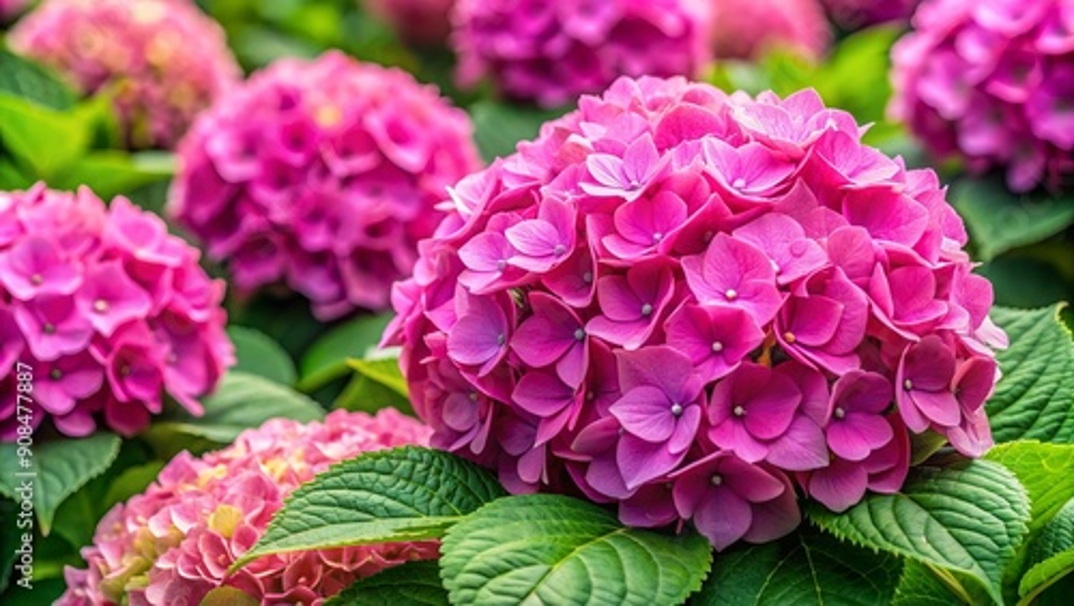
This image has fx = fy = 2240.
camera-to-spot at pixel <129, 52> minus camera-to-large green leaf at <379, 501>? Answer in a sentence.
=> From the camera, the spot at pixel <129, 52> is more distant than the large green leaf at <379, 501> by 53.9 cm.
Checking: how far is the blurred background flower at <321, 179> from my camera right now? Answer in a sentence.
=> The range from the camera to the blurred background flower at <321, 179> is 109.0 cm.
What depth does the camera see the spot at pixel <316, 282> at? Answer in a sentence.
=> The depth at the spot at pixel <316, 282> is 110.2 cm.
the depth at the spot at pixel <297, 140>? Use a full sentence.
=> The distance from the camera to the spot at pixel <297, 140> comes out to 109.9 cm.
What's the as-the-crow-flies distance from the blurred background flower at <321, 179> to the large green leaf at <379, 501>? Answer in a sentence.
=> The estimated distance from the large green leaf at <379, 501> to the blurred background flower at <321, 179> is 41.1 cm.
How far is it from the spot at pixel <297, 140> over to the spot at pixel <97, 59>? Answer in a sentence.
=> The actual distance between the spot at pixel <297, 140> and the spot at pixel <97, 59> is close to 19.1 cm.
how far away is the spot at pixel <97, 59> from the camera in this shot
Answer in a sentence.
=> In camera coordinates, the spot at pixel <97, 59> has a depth of 123.4 cm.
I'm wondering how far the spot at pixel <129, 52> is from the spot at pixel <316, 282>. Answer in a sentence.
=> In the real scene, the spot at pixel <316, 282> and the spot at pixel <129, 52> are separated by 22.2 cm, point to point.
